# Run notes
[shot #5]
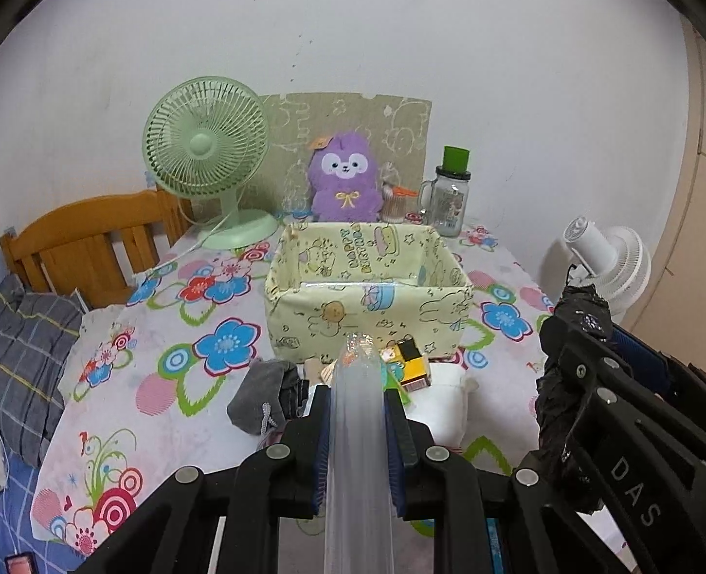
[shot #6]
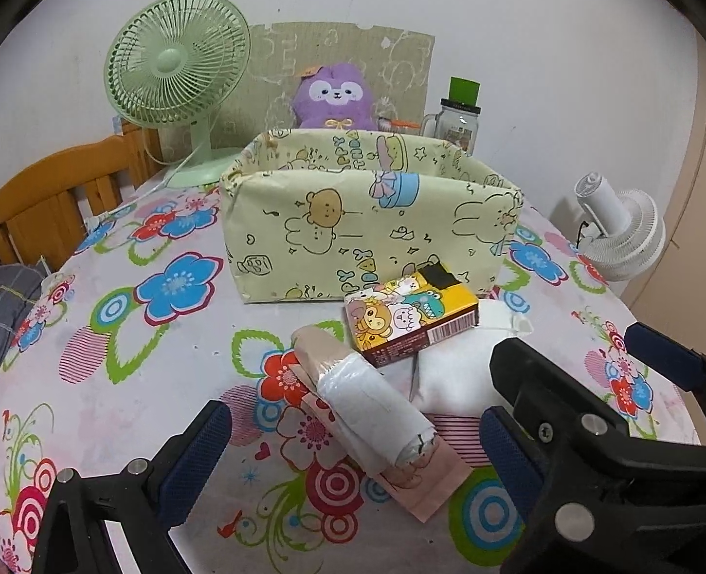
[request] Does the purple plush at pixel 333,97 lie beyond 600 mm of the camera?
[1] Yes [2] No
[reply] [2] No
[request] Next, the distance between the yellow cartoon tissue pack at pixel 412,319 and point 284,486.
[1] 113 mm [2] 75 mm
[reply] [1] 113 mm
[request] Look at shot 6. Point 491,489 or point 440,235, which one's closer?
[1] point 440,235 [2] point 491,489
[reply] [2] point 491,489
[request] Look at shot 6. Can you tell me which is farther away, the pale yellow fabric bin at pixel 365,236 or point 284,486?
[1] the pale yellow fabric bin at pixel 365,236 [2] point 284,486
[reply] [1] the pale yellow fabric bin at pixel 365,236
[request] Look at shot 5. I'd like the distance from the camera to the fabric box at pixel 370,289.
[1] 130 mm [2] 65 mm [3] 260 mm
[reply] [3] 260 mm
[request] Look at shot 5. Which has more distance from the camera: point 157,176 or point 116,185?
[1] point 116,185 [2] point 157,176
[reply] [1] point 116,185
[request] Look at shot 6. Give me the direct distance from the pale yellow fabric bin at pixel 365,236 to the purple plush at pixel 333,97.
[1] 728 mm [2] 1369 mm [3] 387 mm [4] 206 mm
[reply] [3] 387 mm
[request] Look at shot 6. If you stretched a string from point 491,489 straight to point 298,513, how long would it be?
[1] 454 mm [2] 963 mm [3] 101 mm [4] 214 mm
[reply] [3] 101 mm
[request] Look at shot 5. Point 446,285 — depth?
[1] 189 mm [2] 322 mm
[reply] [2] 322 mm
